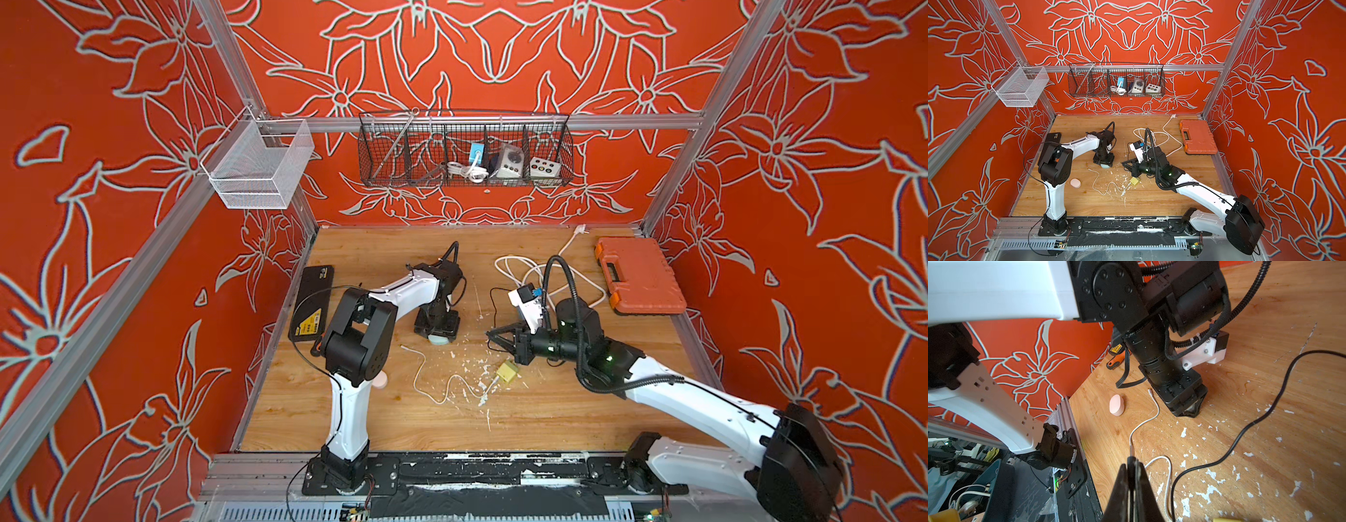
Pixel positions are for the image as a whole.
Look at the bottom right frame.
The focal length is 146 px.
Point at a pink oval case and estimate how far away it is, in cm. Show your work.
Location: (1116, 405)
Edges: (1116, 394), (1116, 416)
Apparent size = 416 - 394 = 22 px
Physical size ~ 6.0 cm
Depth = focal length * physical size / apparent size = 146 * 6.0 / 22 = 39.8 cm
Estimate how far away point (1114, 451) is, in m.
0.368
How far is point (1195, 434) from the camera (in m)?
0.278
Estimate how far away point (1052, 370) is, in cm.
62.1
